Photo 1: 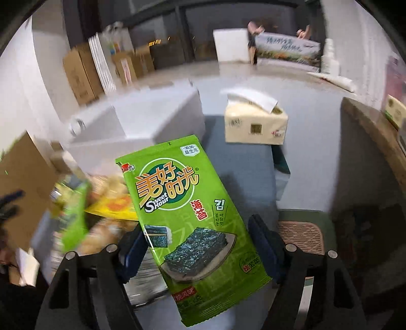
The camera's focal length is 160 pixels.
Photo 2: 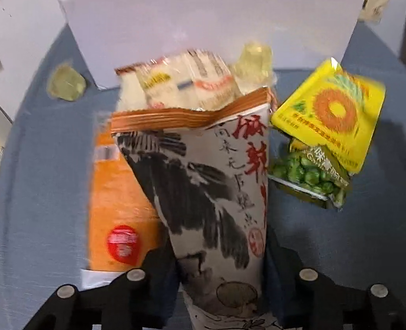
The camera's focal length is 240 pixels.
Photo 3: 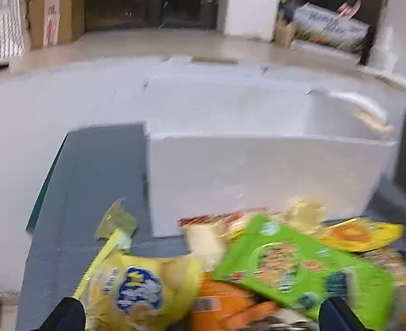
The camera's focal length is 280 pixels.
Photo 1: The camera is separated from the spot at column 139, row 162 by 12.5 cm.
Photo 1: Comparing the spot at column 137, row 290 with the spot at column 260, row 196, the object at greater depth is the spot at column 260, row 196.
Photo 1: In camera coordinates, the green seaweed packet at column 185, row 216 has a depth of 11.3 cm.
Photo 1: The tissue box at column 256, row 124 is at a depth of 28.9 cm.
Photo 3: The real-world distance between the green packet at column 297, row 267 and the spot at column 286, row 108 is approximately 31.6 cm.
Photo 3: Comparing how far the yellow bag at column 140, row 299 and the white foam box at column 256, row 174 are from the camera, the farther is the white foam box.
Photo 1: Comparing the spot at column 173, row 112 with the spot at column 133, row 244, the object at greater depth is the spot at column 173, row 112.
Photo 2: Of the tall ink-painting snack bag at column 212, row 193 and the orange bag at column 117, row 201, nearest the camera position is the tall ink-painting snack bag.
